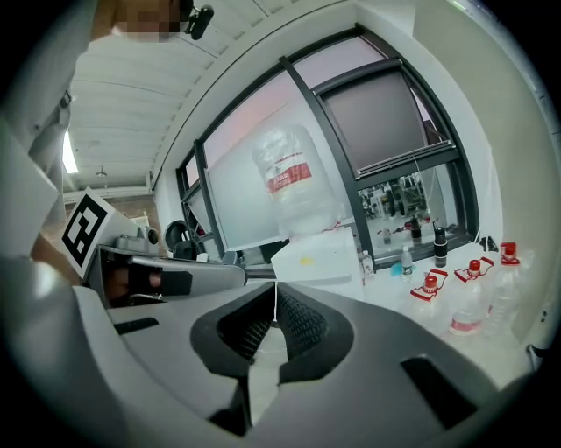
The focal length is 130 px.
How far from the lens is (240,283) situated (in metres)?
0.119

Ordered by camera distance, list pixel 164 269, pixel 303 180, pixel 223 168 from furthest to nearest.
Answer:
pixel 223 168 > pixel 303 180 > pixel 164 269

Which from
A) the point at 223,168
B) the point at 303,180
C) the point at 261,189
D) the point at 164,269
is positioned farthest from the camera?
the point at 223,168

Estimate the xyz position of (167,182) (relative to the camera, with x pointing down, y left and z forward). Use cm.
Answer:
(-73.6, 216.8, 211.2)

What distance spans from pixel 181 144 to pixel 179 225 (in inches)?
79.17

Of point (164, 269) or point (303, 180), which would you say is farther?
point (303, 180)

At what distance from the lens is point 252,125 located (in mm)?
1289

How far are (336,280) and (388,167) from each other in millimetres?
848

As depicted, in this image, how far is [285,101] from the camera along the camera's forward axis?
1041mm

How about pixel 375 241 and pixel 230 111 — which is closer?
pixel 375 241

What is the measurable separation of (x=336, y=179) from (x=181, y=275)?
42.64 inches

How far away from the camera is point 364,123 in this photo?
800 millimetres

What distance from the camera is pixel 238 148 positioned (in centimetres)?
142.9

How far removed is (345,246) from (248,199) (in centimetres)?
126.7

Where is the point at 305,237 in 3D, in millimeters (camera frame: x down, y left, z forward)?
(70, -107, 512)

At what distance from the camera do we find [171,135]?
1.566 m

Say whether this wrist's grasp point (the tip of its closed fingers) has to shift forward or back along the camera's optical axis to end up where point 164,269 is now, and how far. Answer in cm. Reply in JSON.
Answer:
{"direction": "back", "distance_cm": 2.7}

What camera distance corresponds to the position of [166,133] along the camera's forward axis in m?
1.573

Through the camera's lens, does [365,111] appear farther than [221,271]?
Yes

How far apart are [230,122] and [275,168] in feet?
5.212

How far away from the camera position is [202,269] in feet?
0.317

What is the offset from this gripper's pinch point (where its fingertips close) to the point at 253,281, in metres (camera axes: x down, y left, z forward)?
(0.680, 0.284, 1.371)

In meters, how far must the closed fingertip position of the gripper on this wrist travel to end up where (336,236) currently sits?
0.385

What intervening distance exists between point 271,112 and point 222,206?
1.300 meters

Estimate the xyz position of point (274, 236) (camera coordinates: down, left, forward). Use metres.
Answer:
(0.178, 0.037, 1.383)

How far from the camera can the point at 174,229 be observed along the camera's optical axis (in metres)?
0.594

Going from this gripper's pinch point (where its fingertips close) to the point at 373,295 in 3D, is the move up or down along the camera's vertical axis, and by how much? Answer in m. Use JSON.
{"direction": "down", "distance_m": 0.418}
